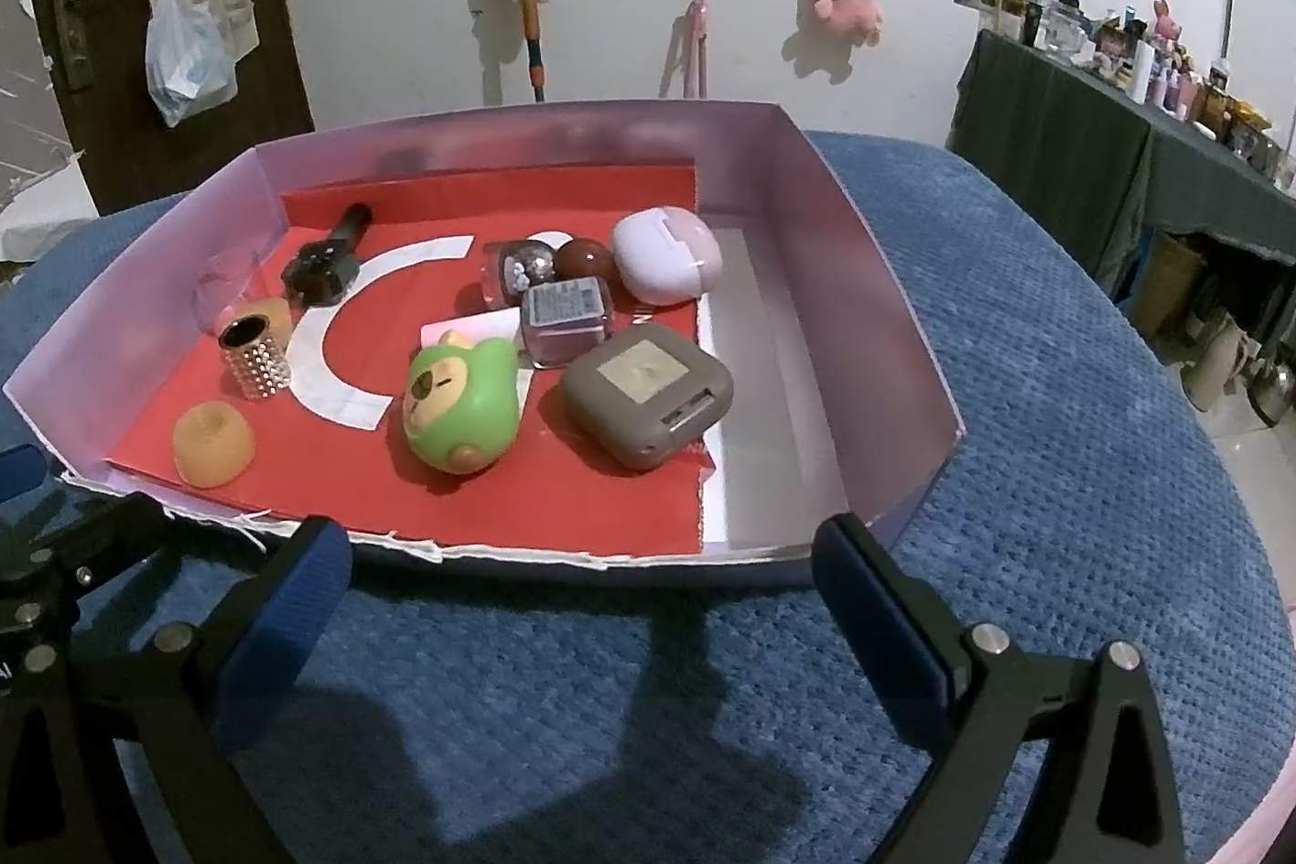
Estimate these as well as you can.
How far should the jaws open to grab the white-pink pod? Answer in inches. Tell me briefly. Close to 1.8 inches.
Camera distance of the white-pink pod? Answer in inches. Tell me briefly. Looks like 9.0 inches.
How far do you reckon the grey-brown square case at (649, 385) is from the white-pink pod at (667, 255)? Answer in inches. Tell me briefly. Roughly 2.9 inches.
